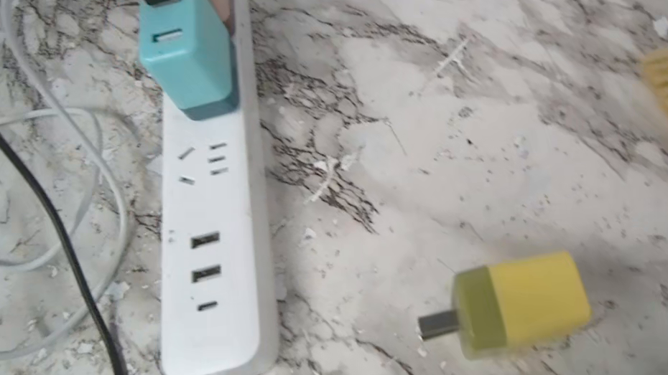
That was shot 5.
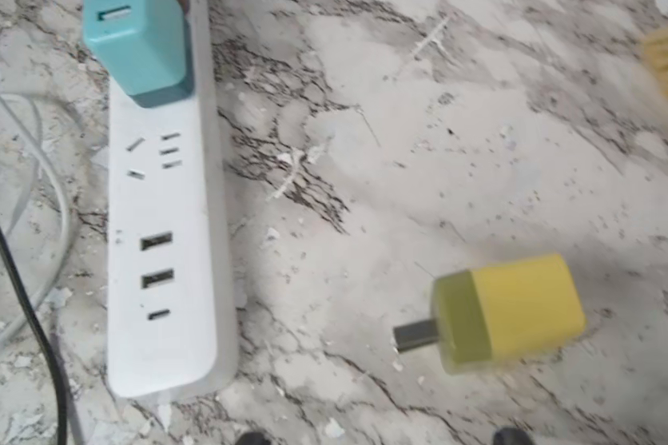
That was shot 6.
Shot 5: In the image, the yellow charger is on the right.
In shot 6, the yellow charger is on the right.
